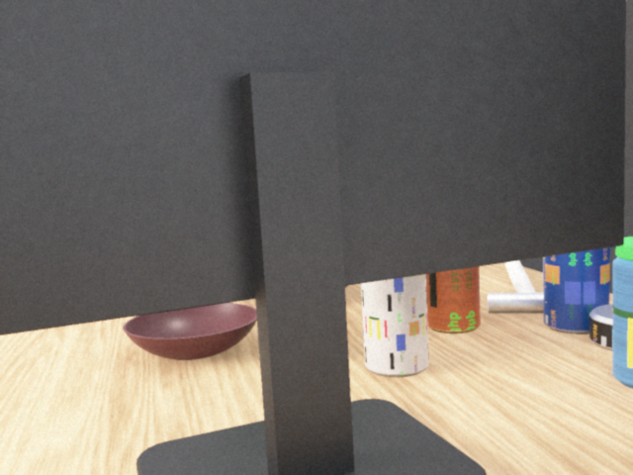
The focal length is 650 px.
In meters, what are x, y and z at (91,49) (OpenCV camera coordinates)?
(-0.132, -0.110, 0.383)

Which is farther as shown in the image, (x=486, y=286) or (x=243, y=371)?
(x=486, y=286)

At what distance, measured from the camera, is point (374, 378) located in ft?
2.142

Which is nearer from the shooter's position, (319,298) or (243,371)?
(319,298)

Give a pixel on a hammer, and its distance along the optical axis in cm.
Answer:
(519, 300), 84.8 cm

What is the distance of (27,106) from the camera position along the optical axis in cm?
37.4

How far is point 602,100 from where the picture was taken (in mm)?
530

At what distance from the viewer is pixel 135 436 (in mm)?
550

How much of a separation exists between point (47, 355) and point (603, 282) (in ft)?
2.183

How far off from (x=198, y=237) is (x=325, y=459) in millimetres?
173

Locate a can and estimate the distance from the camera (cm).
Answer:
[396, 327], 64.0 cm

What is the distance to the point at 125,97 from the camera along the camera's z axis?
0.393 metres

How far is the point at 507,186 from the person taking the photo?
0.504 metres

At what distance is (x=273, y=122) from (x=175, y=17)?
0.287ft

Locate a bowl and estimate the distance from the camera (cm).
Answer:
(192, 327), 83.5 cm

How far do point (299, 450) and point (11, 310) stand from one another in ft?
0.660

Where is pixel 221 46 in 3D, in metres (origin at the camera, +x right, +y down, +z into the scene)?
(-0.060, -0.121, 0.411)

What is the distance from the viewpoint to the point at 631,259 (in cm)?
57.2

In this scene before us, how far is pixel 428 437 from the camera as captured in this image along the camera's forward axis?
494mm

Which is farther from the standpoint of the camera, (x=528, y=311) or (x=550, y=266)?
(x=528, y=311)
